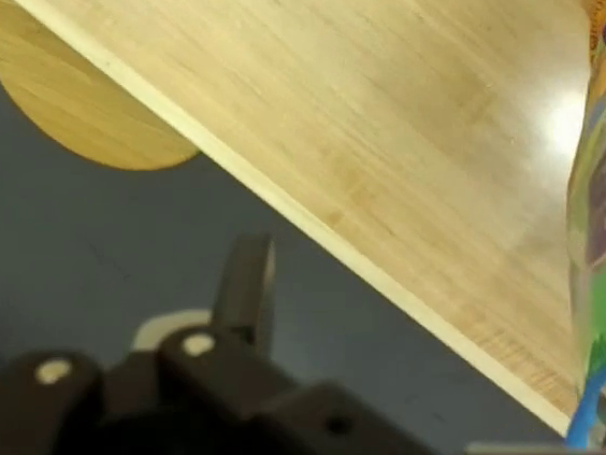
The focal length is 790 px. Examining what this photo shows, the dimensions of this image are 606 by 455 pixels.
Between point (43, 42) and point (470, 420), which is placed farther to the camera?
point (470, 420)

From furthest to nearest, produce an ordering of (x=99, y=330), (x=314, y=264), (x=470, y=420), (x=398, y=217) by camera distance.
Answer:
(x=99, y=330) > (x=470, y=420) > (x=314, y=264) > (x=398, y=217)

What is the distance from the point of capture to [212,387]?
10.6 centimetres

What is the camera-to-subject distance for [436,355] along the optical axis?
2.04m

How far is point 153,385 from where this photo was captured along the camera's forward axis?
11.4 cm

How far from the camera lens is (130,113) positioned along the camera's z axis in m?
0.98

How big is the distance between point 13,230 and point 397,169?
195.3 centimetres

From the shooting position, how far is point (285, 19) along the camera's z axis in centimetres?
48.0

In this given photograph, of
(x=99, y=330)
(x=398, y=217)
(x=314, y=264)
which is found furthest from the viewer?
(x=99, y=330)

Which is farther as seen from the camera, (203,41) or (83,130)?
(83,130)

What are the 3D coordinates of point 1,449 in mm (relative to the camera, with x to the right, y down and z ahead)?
(-35, 25, 95)

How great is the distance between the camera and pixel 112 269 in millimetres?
2232

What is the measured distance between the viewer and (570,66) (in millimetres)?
441

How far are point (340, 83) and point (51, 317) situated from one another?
213.1 cm

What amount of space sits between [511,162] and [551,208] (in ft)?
0.14

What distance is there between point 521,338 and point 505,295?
0.04 metres

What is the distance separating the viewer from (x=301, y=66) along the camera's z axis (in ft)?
1.62

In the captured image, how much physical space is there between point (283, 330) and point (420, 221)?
5.406 ft

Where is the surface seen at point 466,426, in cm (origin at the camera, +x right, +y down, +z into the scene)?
(44.8, 54.1, 216.1)

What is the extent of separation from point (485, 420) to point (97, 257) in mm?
1146

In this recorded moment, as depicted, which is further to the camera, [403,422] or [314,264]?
[403,422]

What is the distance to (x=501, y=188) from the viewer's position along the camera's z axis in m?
0.50

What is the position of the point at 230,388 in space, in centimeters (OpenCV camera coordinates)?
(-0.9, 2.1, 10.5)
